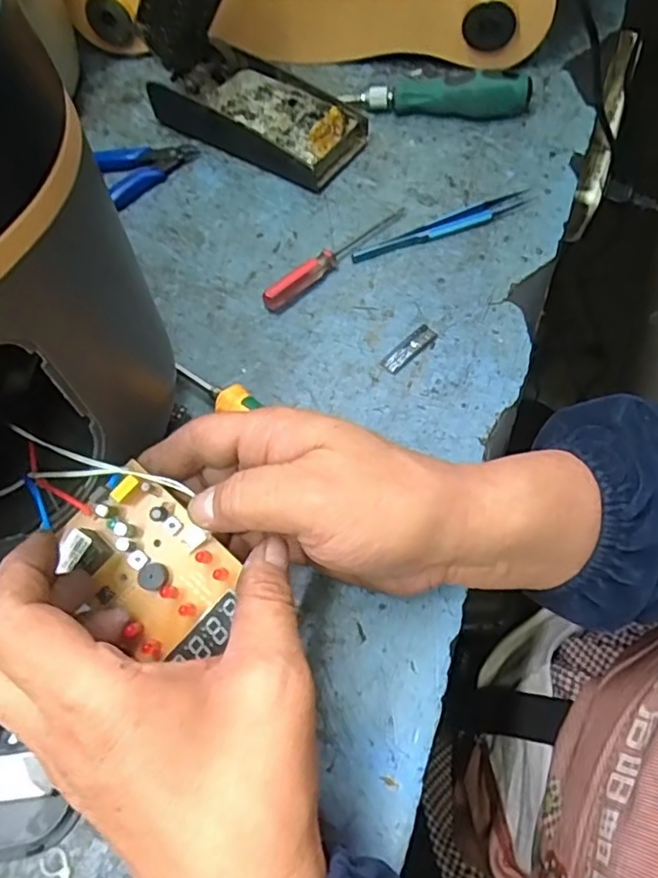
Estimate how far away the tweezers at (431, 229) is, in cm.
42.5
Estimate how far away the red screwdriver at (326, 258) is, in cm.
41.6
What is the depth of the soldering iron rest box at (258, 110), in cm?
47.0
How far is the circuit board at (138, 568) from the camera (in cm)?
27.8
